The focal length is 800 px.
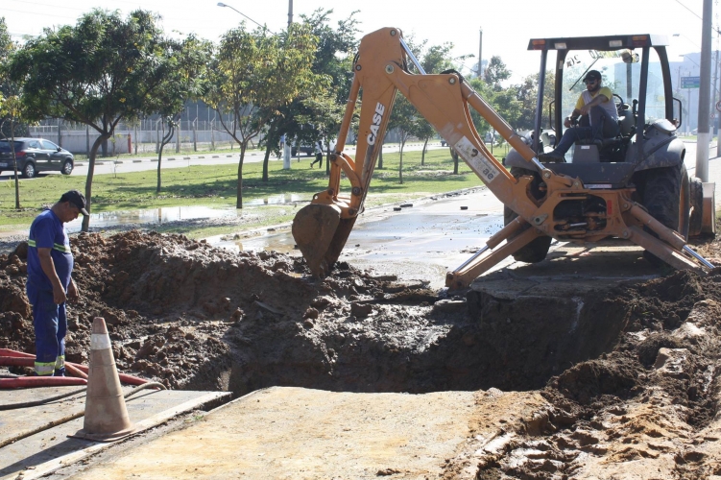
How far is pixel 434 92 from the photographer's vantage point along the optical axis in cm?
1004

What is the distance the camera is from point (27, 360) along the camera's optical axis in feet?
23.1

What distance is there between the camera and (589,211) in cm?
1013

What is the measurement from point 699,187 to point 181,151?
4802 cm

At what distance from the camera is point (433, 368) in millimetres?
8427

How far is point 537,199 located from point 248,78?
11.6 metres

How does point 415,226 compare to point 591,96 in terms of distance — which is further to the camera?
point 415,226

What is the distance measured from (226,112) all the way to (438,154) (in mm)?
40248

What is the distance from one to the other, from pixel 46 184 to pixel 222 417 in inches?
964

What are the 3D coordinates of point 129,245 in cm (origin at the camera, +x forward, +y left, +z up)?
(1044, 302, -7)

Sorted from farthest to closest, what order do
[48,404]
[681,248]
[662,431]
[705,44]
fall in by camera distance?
[705,44] → [681,248] → [48,404] → [662,431]

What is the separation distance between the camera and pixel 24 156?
31381 mm

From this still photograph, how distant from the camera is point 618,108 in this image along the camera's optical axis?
1132 centimetres

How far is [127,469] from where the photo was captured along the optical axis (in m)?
4.82

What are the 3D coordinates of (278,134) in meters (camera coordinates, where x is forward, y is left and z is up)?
(31.15, 3.17, 4.08)

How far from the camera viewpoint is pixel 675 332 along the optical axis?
24.1 ft

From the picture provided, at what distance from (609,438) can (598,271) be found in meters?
5.97

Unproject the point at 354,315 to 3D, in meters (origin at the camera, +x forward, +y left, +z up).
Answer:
(9.33, 0.07, -0.88)

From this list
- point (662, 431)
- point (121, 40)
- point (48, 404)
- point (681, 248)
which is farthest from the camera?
point (121, 40)

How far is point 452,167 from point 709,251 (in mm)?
32195

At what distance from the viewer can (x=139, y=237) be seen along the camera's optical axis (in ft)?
35.9

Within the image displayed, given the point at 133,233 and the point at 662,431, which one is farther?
the point at 133,233

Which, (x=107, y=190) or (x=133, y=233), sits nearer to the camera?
(x=133, y=233)
